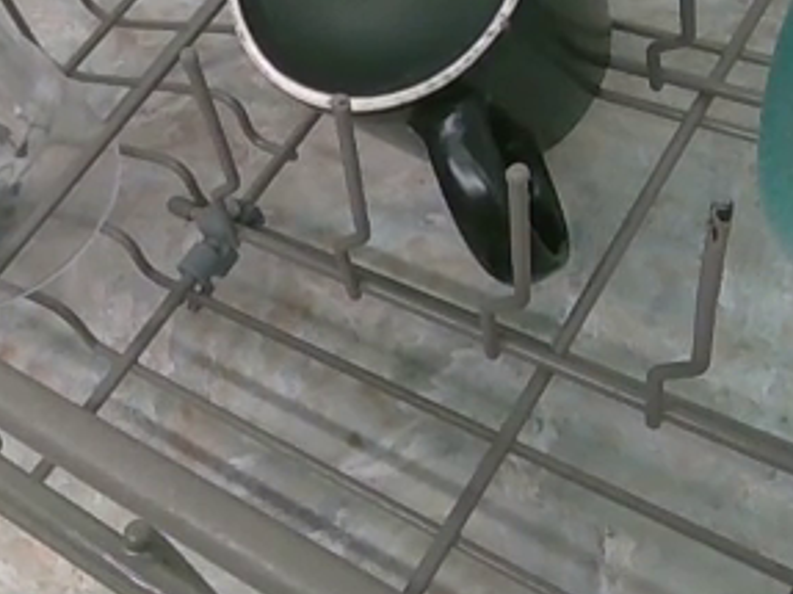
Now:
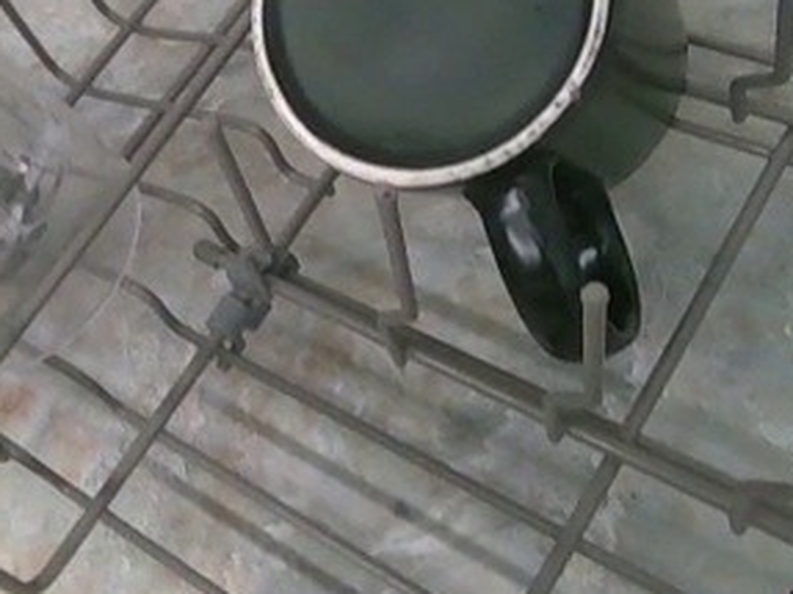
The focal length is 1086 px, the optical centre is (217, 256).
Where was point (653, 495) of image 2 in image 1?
[583, 420]
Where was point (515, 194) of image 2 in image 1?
[453, 119]
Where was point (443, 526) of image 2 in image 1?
[393, 453]
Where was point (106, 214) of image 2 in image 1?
[87, 163]
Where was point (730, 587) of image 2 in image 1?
[651, 495]
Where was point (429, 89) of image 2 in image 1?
[379, 27]
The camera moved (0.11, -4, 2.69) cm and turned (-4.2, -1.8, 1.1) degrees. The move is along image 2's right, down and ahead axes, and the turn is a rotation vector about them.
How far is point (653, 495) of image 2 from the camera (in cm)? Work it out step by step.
In image 1: (583, 420)
Lens distortion: small
Corrected for the turn = (583, 420) rotated by (4.2, 1.8, -1.1) degrees = (621, 333)
Parallax in y = 333 − 495 = -162 px
Pixels from centre = 333 − 256 = 77 px
Depth = (focal length × move down − pixels from centre × move ahead) ÷ parallax = (1086 × (-4) − 77 × 2.69) ÷ (-162) = (-4344 − 207.13) ÷ (-162) = -4551.13 ÷ (-162) = 28.1 cm
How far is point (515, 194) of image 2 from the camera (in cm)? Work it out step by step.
In image 1: (453, 119)
Lens distortion: small
Corrected for the turn = (453, 119) rotated by (4.2, 1.8, -1.1) degrees = (489, 31)
Parallax in y = 31 − 194 = -163 px
Pixels from centre = 31 − 256 = -225 px
Depth = (focal length × move down − pixels from centre × move ahead) ÷ parallax = (1086 × (-4) − (-225) × 2.69) ÷ (-163) = (-4344 − (-605.25)) ÷ (-163) = -3738.75 ÷ (-163) = 22.9 cm
